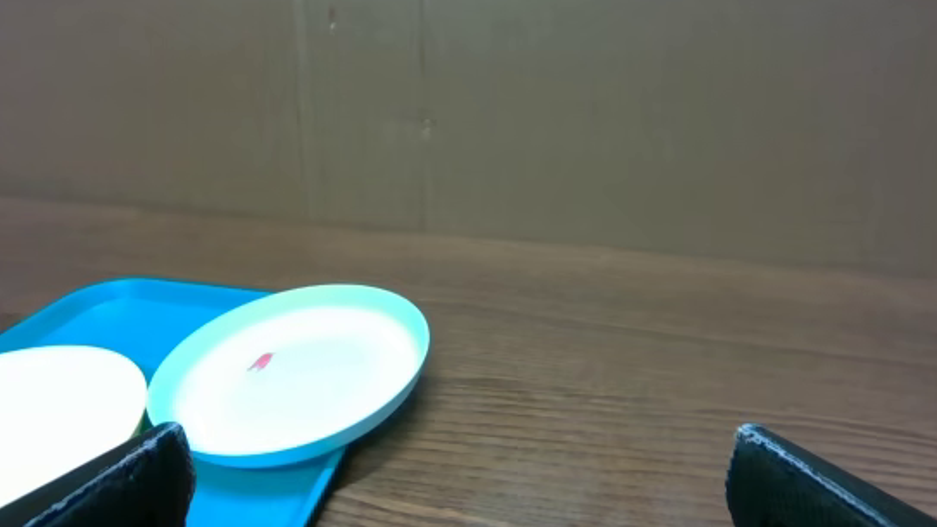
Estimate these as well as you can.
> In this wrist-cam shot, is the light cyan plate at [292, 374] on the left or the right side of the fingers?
To center on the light cyan plate at [292, 374], the arm must translate left.
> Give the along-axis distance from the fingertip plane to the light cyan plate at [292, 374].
For the fingertips to be even with the light cyan plate at [292, 374], the arm must advance 252 millimetres.
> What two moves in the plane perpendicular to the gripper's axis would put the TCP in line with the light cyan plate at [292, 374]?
Aligning the claw with the light cyan plate at [292, 374] in the end effector's frame takes 119 millimetres to the left and 175 millimetres down.
